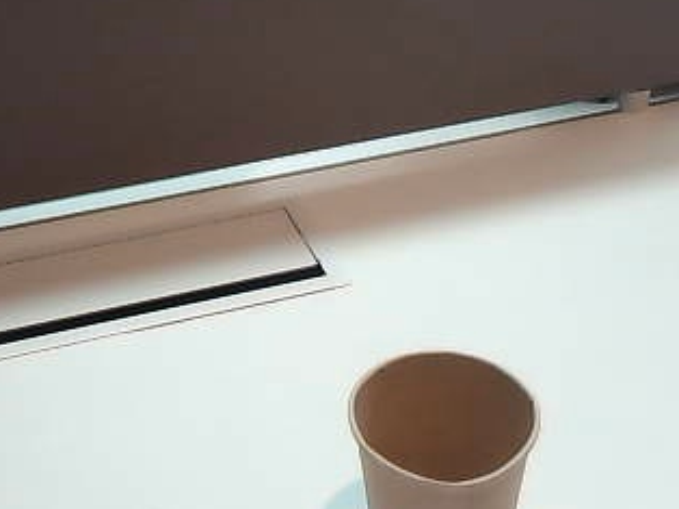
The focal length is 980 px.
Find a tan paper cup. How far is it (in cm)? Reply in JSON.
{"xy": [444, 425], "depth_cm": 42.4}
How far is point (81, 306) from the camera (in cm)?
62.1
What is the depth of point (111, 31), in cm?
64.2
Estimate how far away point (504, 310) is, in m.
0.589
